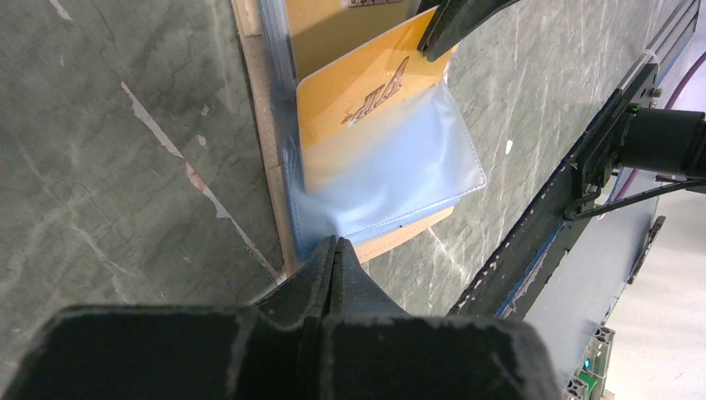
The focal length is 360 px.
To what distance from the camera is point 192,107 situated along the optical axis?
10.7cm

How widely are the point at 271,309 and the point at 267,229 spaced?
0.210ft

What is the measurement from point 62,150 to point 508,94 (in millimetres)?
225

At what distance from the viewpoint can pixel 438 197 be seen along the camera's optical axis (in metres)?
0.17

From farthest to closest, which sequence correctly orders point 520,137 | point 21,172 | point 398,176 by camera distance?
1. point 520,137
2. point 398,176
3. point 21,172

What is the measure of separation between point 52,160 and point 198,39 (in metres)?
0.05

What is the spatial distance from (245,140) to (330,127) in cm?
3.1

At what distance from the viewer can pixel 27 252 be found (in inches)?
3.57

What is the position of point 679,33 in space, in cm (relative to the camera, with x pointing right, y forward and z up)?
(42.7, 46.5, 21.9)

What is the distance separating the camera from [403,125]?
0.16 metres

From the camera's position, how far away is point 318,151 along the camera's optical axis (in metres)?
0.14

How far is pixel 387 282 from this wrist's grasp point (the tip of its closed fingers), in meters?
0.06

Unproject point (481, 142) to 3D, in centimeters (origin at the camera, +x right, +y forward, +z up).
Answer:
(7.9, 21.8, 3.7)

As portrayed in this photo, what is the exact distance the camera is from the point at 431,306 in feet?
0.77

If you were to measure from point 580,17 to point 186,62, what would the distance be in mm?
287

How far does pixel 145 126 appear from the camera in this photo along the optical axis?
0.10 meters

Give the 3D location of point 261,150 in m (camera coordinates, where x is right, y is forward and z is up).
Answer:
(-0.031, 0.126, 0.018)

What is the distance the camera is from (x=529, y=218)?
30.0 cm

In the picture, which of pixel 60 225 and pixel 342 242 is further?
pixel 342 242

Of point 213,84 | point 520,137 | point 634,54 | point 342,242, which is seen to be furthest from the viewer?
point 634,54

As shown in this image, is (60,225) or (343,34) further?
(343,34)

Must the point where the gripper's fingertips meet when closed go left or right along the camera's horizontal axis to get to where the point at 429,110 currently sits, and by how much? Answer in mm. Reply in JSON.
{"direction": "right", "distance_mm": 41}

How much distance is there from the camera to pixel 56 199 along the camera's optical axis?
0.09 meters

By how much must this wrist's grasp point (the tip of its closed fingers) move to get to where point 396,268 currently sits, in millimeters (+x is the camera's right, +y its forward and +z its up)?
(30, 47, -19)

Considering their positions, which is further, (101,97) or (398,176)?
(398,176)

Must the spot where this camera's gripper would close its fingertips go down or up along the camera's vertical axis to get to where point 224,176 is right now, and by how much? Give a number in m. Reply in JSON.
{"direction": "up", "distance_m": 0.026}

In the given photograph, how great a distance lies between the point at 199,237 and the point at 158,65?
5.4cm
